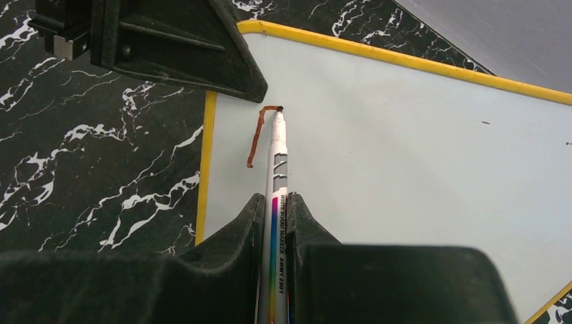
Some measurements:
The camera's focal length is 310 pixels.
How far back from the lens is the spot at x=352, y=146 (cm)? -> Somewhere near 20.8cm.
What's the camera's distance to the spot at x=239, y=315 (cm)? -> 6.7cm.
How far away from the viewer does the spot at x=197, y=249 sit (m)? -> Roughly 0.085m from the viewpoint.
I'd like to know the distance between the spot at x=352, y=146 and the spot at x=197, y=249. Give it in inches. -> Somewhere around 5.7in.
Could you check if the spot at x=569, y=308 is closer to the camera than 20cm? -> No
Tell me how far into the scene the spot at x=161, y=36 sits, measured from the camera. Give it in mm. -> It's roughly 148mm from the lens.
